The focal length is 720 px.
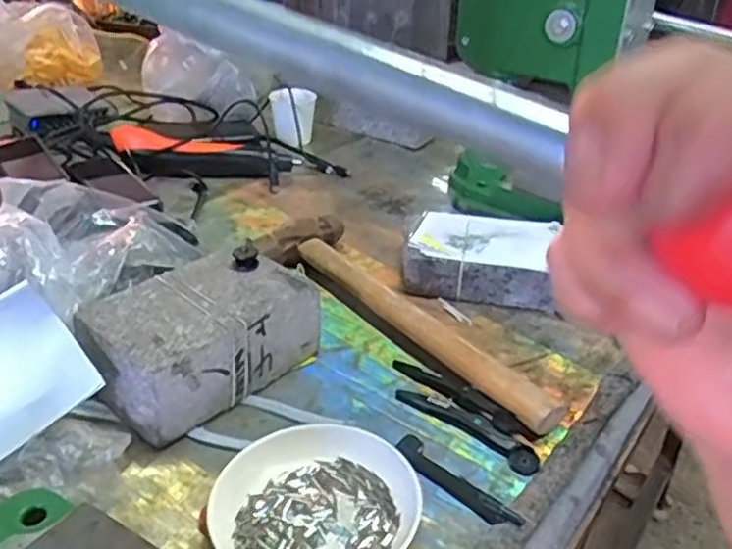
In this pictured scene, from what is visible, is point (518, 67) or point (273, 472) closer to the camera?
point (273, 472)

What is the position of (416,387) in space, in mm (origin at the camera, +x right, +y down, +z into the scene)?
(36, 82, 521)

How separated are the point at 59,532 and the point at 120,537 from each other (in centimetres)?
2.9

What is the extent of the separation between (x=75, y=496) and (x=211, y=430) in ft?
0.306

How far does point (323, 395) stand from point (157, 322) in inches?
5.04

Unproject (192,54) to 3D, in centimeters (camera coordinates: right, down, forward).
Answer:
(-22.5, -28.6, 94.0)

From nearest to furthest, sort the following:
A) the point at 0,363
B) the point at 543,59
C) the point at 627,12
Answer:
the point at 0,363
the point at 627,12
the point at 543,59

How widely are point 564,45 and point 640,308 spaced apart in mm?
583

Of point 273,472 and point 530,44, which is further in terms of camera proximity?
point 530,44

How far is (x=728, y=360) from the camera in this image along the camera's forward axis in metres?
0.160

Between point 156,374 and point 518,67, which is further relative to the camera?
point 518,67

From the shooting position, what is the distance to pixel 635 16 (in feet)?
2.127

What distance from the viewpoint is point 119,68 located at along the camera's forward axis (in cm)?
124.0

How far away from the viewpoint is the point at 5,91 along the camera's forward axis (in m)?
0.854

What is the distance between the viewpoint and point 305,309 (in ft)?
1.729

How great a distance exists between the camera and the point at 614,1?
61.7 centimetres

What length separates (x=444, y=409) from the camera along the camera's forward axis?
49.7 centimetres

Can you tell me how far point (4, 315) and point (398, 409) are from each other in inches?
10.26

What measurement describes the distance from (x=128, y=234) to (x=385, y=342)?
0.721ft

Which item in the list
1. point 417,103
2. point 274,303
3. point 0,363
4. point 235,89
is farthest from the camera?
point 235,89

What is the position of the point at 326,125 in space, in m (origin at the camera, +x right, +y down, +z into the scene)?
(-0.055, -0.206, 1.000)

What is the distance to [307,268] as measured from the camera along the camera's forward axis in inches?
25.48

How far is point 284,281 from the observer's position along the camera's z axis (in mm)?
530
